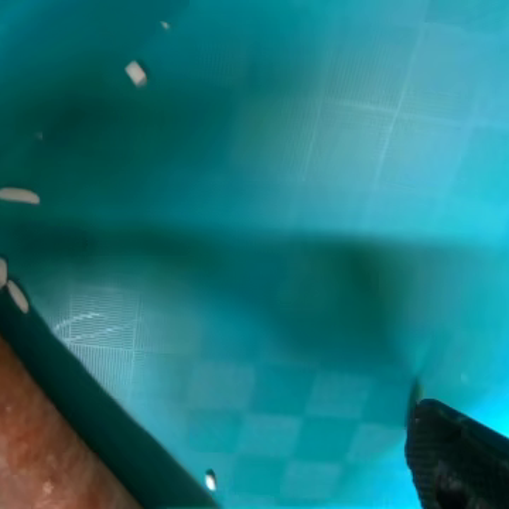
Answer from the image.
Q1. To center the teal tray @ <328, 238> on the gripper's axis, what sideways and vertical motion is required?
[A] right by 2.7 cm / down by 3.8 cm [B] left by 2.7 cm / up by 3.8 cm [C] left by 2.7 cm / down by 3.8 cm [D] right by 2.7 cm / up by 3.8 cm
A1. D

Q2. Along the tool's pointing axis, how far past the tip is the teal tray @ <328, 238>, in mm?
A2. 7 mm

